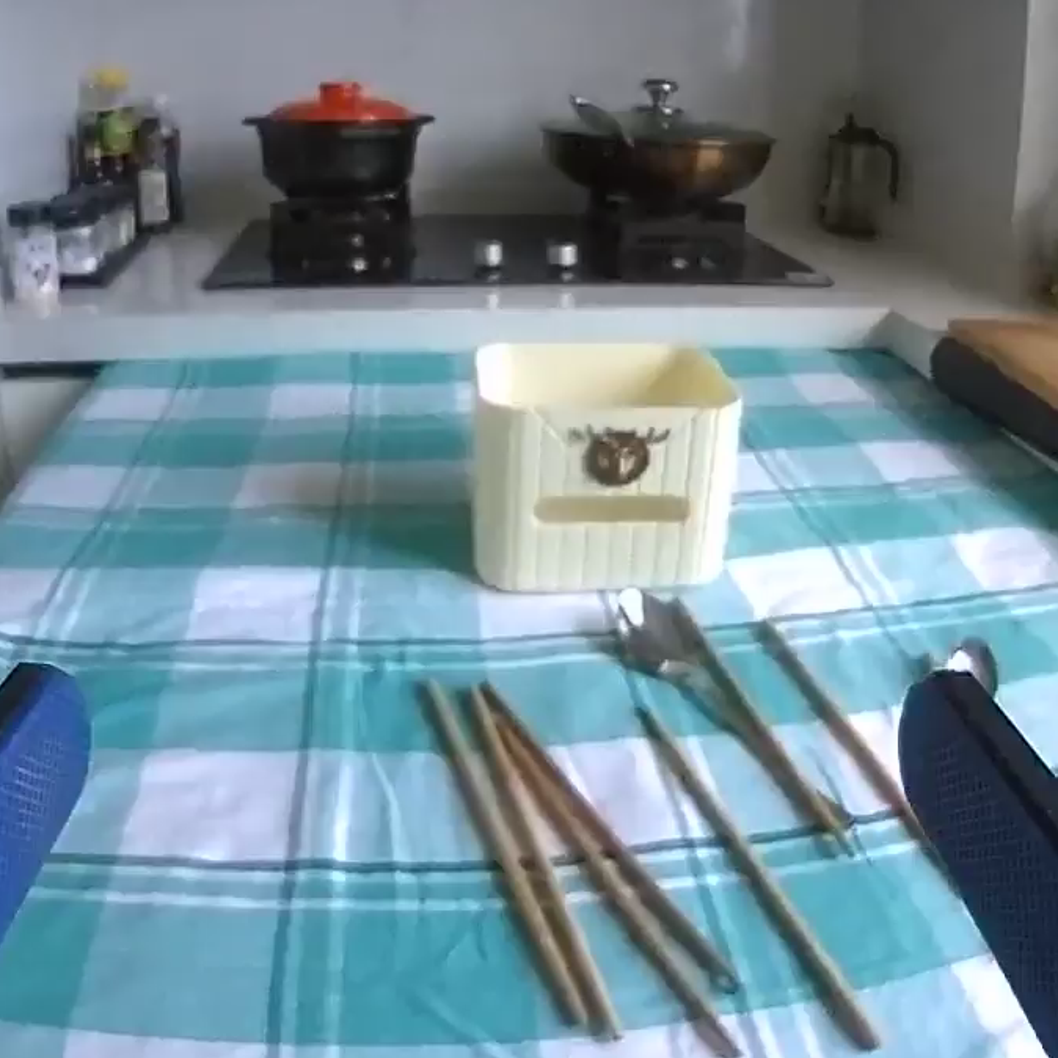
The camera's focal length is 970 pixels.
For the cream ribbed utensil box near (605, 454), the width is 16.2 centimetres.
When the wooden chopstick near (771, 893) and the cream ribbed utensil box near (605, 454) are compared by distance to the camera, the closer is the wooden chopstick.
